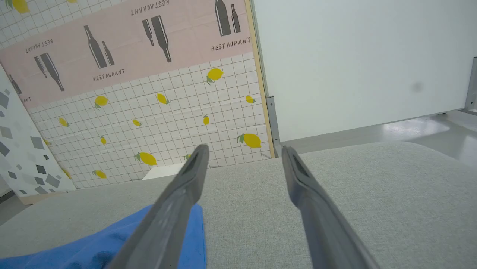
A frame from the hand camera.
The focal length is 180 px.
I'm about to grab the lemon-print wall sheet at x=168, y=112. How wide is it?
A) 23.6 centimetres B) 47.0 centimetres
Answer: B)
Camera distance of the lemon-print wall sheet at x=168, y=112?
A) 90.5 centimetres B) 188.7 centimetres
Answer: A)
